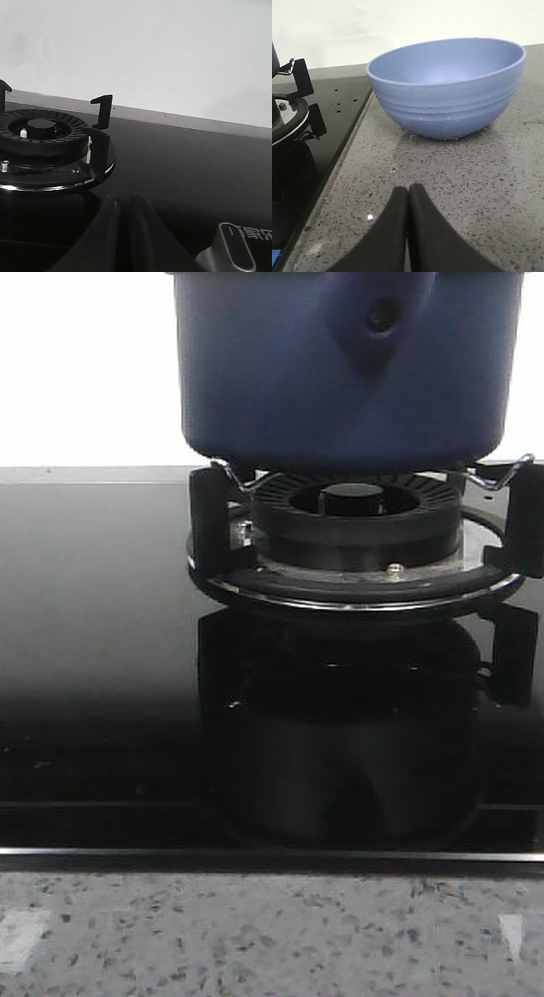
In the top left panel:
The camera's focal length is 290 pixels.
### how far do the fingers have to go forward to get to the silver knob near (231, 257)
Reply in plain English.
Only counting the approach direction, the silver knob near (231, 257) is forward of the fingertip plane by 1.5 in.

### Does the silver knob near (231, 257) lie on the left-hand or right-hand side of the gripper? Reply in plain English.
Measured against the claw, the silver knob near (231, 257) lies right.

